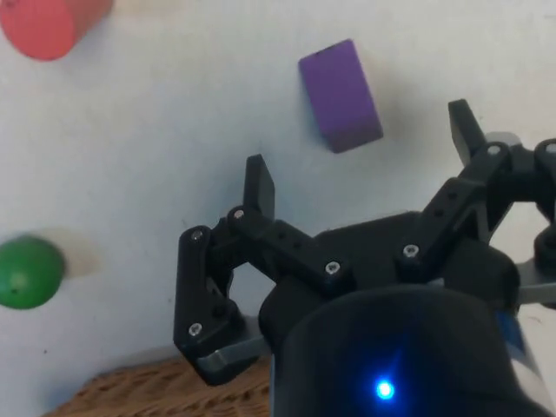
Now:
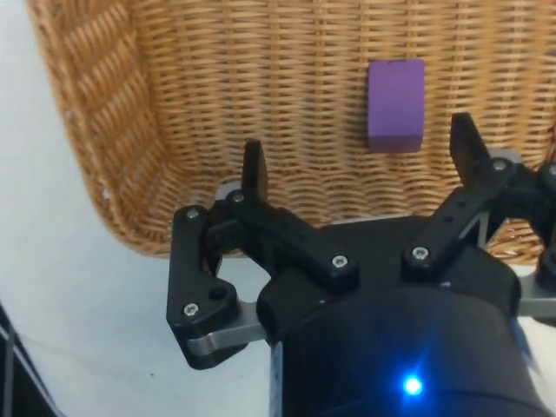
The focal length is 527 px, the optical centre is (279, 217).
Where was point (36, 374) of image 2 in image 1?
out of view
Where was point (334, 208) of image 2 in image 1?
out of view
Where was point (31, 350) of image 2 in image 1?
out of view
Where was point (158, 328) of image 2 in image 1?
out of view
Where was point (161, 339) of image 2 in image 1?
out of view
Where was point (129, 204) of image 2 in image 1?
out of view
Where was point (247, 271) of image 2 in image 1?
out of view
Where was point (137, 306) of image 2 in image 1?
out of view
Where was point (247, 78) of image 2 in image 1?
out of view
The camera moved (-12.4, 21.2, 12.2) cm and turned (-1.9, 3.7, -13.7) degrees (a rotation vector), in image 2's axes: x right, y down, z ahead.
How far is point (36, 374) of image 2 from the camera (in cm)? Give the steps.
Same point in image 1: out of view, so can't triangulate
Depth by eye ≈ 53.2 cm
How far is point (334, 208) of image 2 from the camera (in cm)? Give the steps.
Same point in image 1: out of view, so can't triangulate
Depth by eye ≈ 32.9 cm
